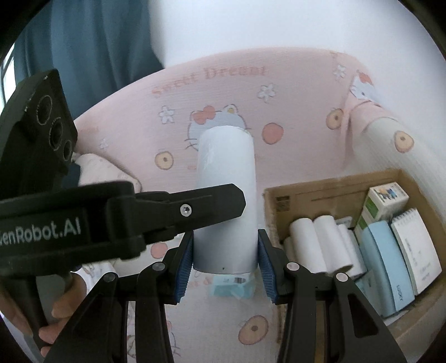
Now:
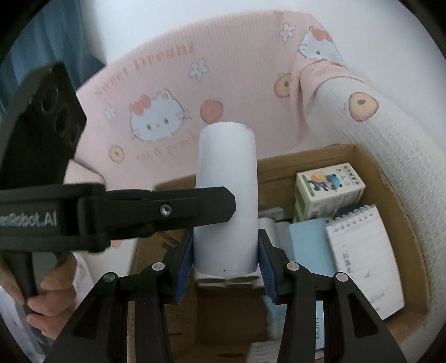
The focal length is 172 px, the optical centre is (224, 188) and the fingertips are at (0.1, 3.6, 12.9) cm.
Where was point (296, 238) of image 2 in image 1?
[374, 233]
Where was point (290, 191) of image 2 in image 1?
[361, 202]
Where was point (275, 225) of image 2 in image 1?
[348, 231]
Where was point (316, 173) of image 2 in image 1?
[381, 188]
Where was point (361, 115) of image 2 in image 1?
[403, 148]
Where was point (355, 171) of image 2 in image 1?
[401, 187]
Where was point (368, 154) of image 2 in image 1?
[409, 176]
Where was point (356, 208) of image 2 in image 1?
[405, 211]
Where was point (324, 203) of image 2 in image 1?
[389, 208]
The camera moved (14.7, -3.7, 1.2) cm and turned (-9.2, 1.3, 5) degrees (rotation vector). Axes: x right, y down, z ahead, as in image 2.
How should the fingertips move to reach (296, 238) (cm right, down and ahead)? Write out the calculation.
Match in image 1: (374, 233)
Lens distortion: too large to triangulate
Depth by eye ~ 18.1 cm
Right of the camera ~ 8.3 cm
Down from the camera ~ 5.8 cm
Offset = (right, down, depth) - fingertips = (8.3, 5.8, 18.1) - (0.1, 3.6, 12.9) = (8.2, 2.2, 5.2) cm
If I closed now, would that point be between the fingertips? no
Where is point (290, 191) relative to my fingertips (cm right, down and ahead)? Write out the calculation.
Match in image 1: (361, 202)
Lens distortion: too large to triangulate
Depth by eye ~ 22.7 cm
Right of the camera ~ 9.2 cm
Down from the camera ~ 0.5 cm
Offset = (right, down, depth) - fingertips = (9.2, 0.5, 22.7) - (0.1, 3.6, 12.9) = (9.1, -3.1, 9.8) cm
If I closed now, would that point be between the fingertips? no
